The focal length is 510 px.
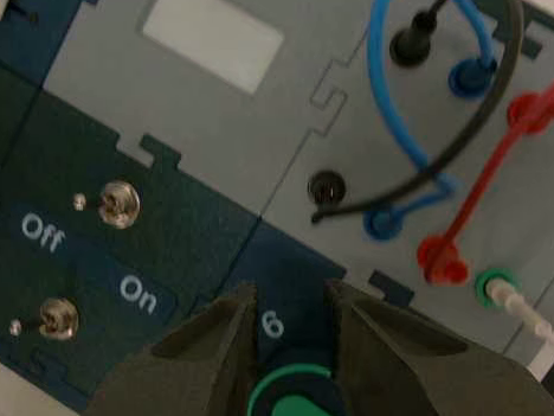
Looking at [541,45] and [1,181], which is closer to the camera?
[541,45]

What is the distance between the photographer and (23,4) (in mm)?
187

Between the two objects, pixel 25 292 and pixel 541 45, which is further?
pixel 25 292

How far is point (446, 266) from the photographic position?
0.574 feet

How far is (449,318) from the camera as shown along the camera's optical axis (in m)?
0.18

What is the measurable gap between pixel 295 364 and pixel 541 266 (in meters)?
0.09

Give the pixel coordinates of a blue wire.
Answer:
(385, 106)

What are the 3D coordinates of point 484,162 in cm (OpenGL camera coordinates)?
(7.1, 1.5, -17.4)

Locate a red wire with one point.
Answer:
[488, 174]

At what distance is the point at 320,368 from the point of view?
0.547 feet

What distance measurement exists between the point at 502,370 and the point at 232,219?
4.66 inches

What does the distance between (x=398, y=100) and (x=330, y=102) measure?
0.02 meters

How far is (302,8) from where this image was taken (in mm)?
177

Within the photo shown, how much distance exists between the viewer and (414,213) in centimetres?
17.8

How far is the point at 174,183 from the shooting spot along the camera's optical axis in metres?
0.19

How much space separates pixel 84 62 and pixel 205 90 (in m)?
0.05

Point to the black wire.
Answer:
(513, 39)

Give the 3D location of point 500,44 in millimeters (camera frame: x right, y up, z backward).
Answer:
(74, 54, -170)

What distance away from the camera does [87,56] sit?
18.7 centimetres
